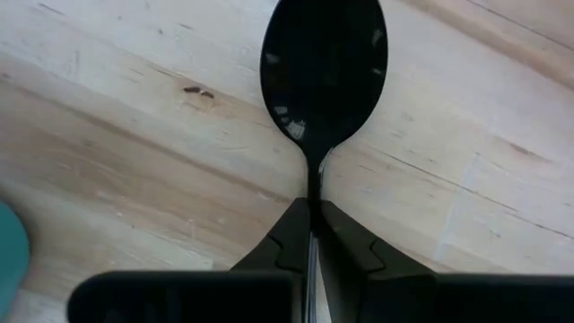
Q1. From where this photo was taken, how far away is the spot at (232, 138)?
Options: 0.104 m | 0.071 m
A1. 0.104 m

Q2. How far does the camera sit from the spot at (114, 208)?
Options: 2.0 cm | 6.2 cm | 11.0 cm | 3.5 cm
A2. 11.0 cm

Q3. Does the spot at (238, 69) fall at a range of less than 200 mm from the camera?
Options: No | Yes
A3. Yes

